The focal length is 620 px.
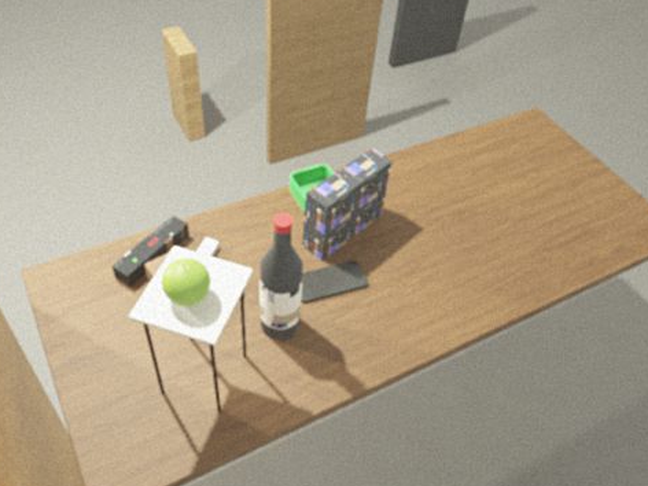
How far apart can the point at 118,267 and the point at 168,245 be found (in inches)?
4.45

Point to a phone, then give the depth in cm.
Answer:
(332, 280), 131.0 cm

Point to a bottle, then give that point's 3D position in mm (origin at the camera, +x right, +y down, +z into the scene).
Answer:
[280,283], at (-75, 70, 1078)

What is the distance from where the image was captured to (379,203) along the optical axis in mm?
1416

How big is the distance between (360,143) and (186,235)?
1.603 meters

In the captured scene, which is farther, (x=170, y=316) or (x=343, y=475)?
(x=343, y=475)

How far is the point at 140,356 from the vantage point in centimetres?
117.0

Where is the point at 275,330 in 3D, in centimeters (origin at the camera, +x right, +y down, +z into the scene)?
(-9.3, 16.6, 118.8)

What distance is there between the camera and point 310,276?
1.313 m

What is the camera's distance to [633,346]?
2.193 metres

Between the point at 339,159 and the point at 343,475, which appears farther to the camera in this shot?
the point at 339,159

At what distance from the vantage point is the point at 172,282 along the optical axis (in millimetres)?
902

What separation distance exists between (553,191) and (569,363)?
0.831 m

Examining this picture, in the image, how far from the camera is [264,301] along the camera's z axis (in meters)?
1.140

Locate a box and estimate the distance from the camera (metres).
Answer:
(150, 250), 1.288 metres

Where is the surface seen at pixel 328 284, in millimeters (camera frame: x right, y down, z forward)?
(10, 88, 1302)

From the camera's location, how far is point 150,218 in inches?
95.90

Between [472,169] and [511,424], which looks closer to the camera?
[472,169]

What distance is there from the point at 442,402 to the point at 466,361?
185 millimetres

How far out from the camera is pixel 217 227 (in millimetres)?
1398
